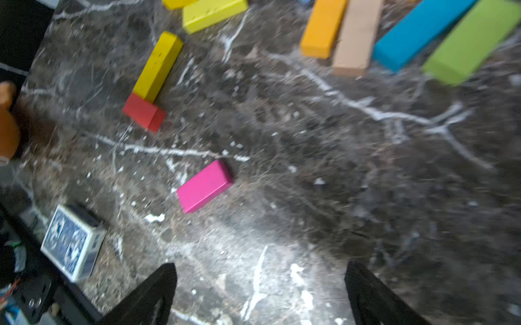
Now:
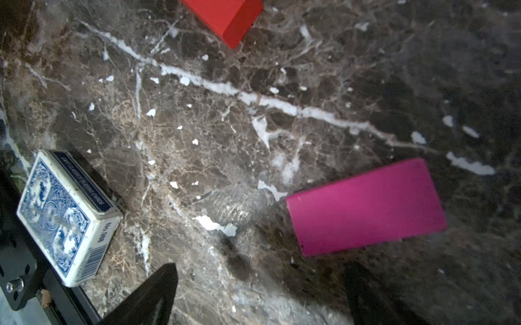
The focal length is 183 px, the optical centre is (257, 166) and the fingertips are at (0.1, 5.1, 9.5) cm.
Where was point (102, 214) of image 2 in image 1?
[94, 229]
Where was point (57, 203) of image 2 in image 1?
[68, 231]
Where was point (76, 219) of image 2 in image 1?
[79, 236]
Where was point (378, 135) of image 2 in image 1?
[212, 155]
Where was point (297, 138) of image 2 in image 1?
[184, 164]
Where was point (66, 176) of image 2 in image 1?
[74, 213]
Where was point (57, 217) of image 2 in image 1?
[68, 240]
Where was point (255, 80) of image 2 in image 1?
[166, 143]
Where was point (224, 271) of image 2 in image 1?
[160, 241]
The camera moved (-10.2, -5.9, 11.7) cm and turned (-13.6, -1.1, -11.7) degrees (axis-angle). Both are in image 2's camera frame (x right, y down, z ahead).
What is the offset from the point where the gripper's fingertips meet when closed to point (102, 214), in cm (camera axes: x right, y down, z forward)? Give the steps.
In image 1: (94, 229)
Lens distortion: small
Corrected for the turn = (94, 229) rotated by (13.6, 1.1, 11.7) degrees = (100, 151)
Parallax in y = 151 − 214 = -63 px
Pixels from centre = 151 − 166 = -15 px
Depth = (focal length × move down − pixels from centre × move ahead) ÷ parallax = (183 × (-5.9) − (-15) × 11.7) ÷ (-63) = (-1079.7 − (-175.5)) ÷ (-63) = -904.2 ÷ (-63) = 14.4 cm
Right of the camera ≈ -12.2 cm
Down from the camera ≈ 3.5 cm
Offset = (right, down, depth) − fingertips = (-12.2, 3.5, 14.4) − (0.1, 5.1, 9.5) = (-12.3, -1.6, 4.9) cm
Between the fingers? no
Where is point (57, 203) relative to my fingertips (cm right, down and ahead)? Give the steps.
In image 1: (68, 231)
Lens distortion: small, but non-square pixels can throw off triangulation
Depth by eye ≈ 14.5 cm
Right of the camera ≈ -15.9 cm
Down from the camera ≈ 2.7 cm
Offset = (right, down, depth) − fingertips = (-15.9, 2.7, 14.5) − (0.1, 5.1, 9.5) = (-16.0, -2.4, 5.0) cm
Between the fingers? no
